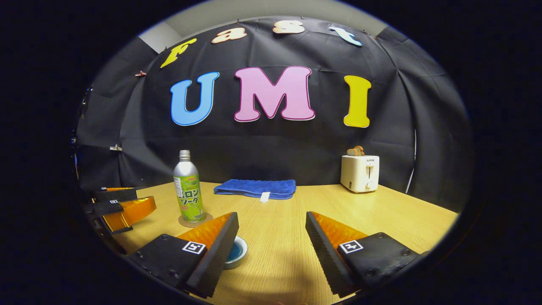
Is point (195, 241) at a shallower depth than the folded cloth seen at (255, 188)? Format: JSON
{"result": true}

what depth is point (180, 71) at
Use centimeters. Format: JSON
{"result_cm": 56.1}

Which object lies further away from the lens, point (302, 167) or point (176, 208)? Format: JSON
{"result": "point (302, 167)"}

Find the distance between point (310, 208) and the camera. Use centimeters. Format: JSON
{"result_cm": 39.2}

